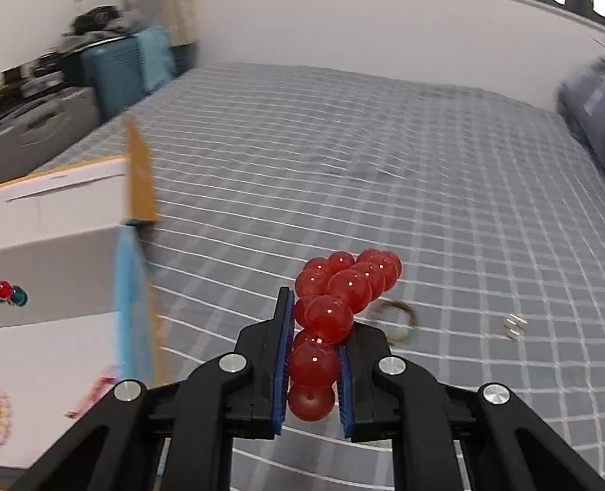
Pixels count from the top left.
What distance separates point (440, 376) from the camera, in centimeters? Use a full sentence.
The camera is separated from point (440, 376) by 30.7 centimeters.
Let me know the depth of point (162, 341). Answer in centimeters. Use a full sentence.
The distance from the camera to point (162, 341) is 33.9 centimeters.
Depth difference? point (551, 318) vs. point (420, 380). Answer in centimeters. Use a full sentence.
The additional distance from the camera to point (551, 318), beyond point (420, 380), is 27.7 centimeters.
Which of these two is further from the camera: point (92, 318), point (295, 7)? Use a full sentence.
Of point (92, 318) and point (295, 7), the one sitting further away is point (295, 7).
